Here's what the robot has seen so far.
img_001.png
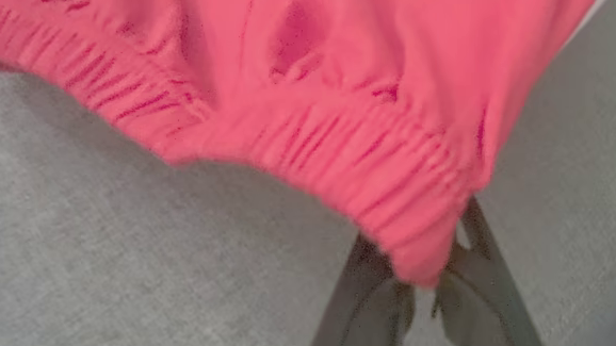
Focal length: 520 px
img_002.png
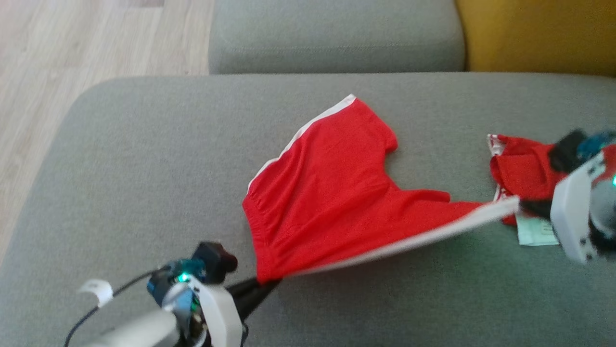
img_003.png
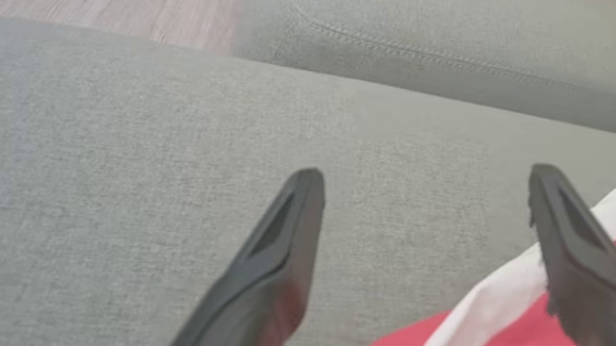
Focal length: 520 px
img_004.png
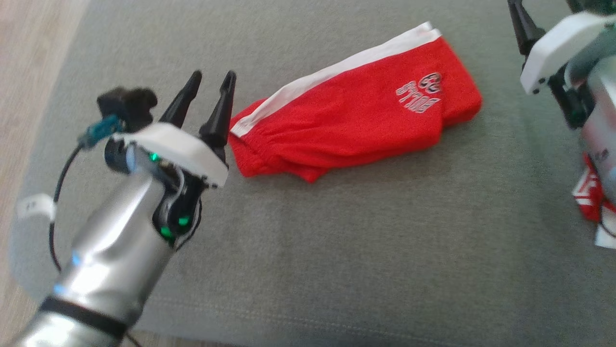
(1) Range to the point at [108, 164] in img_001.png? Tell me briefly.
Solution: Looks like 19 centimetres.
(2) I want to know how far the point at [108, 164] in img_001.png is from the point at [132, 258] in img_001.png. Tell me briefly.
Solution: Roughly 3 centimetres in a straight line.
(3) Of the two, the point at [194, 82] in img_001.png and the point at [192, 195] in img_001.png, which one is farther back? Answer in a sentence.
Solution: The point at [192, 195] in img_001.png is more distant.
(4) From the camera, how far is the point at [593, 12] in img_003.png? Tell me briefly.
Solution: Roughly 60 centimetres.
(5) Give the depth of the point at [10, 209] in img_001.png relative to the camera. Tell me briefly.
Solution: Estimated at 18 centimetres.
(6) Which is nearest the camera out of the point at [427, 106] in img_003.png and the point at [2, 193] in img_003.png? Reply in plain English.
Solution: The point at [2, 193] in img_003.png, by the look of it.
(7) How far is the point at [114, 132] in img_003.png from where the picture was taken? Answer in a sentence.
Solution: That's 29 centimetres.
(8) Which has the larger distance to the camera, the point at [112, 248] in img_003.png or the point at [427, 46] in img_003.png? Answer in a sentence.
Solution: The point at [427, 46] in img_003.png lies farther out.
